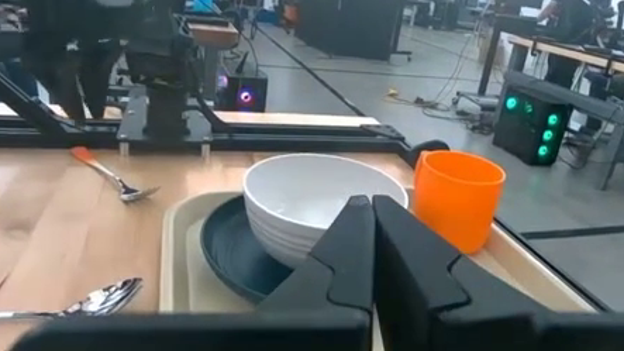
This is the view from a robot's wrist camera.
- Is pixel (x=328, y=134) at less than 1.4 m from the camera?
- yes
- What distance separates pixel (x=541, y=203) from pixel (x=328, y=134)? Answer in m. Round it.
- 2.5 m
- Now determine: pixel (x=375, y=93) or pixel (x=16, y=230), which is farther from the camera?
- Pixel (x=375, y=93) is further.
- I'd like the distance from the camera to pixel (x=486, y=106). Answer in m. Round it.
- Approximately 4.3 m.
